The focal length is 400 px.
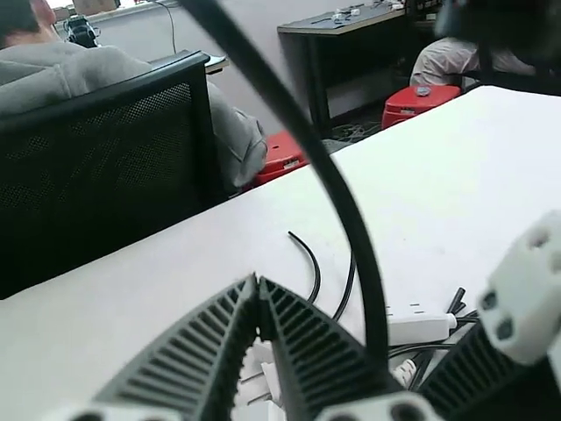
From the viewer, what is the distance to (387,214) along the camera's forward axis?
0.382m

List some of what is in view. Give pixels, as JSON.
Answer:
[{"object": "black cable", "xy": [344, 204]}]

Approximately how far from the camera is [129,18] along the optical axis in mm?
1984

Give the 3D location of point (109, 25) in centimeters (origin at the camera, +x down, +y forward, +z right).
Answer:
(-87.6, 195.4, -79.0)

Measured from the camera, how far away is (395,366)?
258mm

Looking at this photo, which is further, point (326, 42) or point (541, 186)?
point (326, 42)

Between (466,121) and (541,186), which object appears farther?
(466,121)

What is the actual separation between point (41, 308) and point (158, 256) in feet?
0.360

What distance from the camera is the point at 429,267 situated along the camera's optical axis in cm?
31.6

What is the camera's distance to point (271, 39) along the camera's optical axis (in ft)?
7.463

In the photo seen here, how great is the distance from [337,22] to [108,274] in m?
1.984

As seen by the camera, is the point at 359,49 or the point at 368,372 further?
the point at 359,49

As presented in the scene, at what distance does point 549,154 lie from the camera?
41.7 cm

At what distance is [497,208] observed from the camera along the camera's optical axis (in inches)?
14.15

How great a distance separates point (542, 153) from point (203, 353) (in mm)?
454

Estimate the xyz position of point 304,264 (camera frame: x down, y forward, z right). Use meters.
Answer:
(0.051, 0.345, 0.029)

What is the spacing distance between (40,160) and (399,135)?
0.445 m

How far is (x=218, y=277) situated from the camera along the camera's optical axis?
34.9 cm
